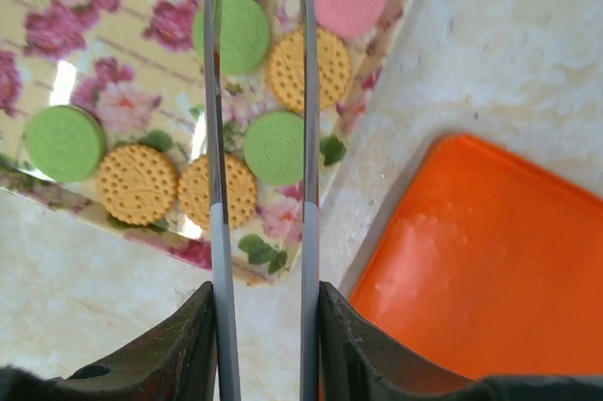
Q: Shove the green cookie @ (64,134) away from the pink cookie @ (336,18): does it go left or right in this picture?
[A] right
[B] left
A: [B] left
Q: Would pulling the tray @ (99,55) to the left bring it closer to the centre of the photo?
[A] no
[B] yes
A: [A] no
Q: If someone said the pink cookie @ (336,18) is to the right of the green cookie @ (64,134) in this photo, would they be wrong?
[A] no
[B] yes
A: [A] no
